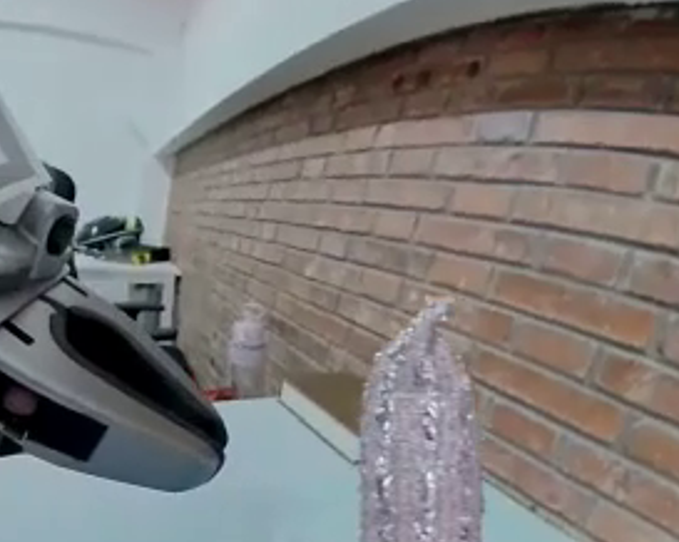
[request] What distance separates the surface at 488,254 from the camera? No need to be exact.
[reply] It's 0.53 m away.
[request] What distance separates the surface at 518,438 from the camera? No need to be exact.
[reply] It's 0.43 m away.
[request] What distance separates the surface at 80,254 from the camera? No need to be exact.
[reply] It's 2.05 m away.
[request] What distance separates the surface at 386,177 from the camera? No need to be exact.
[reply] It's 0.76 m away.
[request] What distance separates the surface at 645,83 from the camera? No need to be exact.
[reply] It's 0.39 m away.
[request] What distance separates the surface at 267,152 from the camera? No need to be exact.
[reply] It's 1.29 m away.
